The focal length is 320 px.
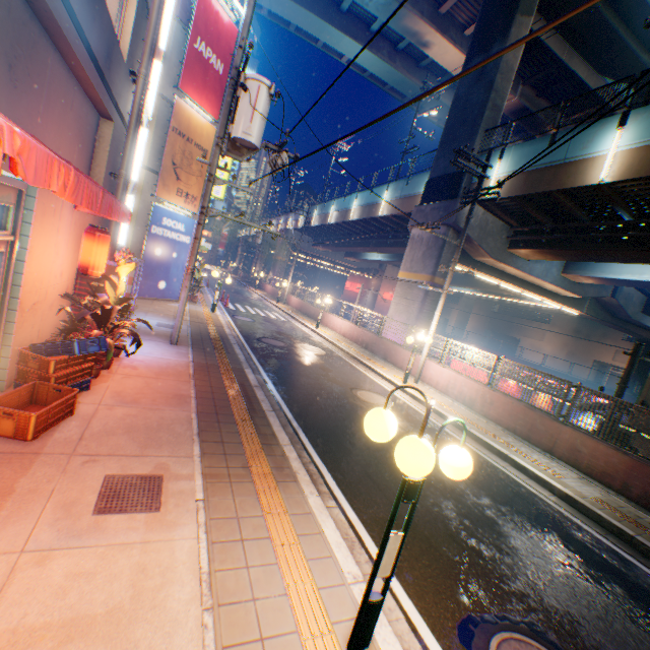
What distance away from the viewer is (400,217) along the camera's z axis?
2506 cm

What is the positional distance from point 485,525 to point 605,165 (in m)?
13.4

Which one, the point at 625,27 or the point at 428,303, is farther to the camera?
the point at 625,27

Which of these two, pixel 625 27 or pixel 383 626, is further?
pixel 625 27

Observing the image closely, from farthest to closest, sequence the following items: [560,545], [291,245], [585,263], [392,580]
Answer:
[291,245] → [585,263] → [560,545] → [392,580]

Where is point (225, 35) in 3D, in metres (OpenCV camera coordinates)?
(-4.65, -13.62, 15.27)

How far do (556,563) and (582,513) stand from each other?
2.66 m

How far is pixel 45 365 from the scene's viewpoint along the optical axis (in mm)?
5070

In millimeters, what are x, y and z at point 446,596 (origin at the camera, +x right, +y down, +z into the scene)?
(1477, 3306, 3955)

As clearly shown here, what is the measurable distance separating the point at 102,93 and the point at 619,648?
39.4 ft

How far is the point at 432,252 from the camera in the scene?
1816 centimetres

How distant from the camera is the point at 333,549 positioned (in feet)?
12.8

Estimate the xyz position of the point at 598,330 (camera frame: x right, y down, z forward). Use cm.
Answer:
(3908, 80, 4641)

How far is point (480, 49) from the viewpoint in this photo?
18000mm

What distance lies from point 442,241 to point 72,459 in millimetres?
17794

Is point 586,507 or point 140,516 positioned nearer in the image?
point 140,516

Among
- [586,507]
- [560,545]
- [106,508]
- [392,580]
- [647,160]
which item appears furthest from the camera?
[647,160]

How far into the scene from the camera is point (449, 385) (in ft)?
43.6

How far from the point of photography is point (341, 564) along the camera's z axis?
373cm

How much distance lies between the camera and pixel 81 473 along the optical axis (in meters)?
3.98

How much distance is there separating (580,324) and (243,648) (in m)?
60.2

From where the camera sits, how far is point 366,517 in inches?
196

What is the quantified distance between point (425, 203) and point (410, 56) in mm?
19119
